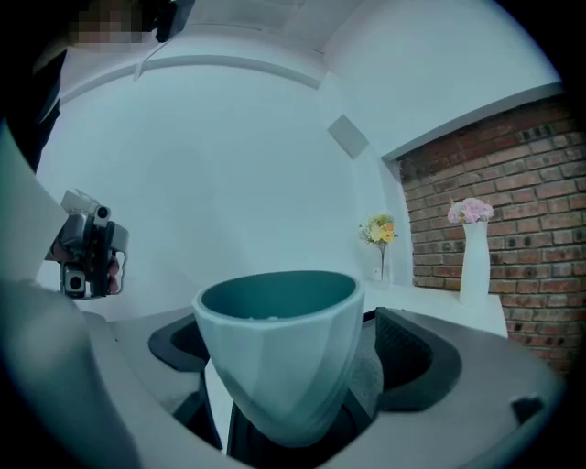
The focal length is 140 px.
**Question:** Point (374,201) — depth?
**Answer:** I'd say 616 millimeters.

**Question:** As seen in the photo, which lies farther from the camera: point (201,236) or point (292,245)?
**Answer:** Point (292,245) sits farther back.

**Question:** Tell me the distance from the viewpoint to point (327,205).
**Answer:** It's about 618 millimeters away.

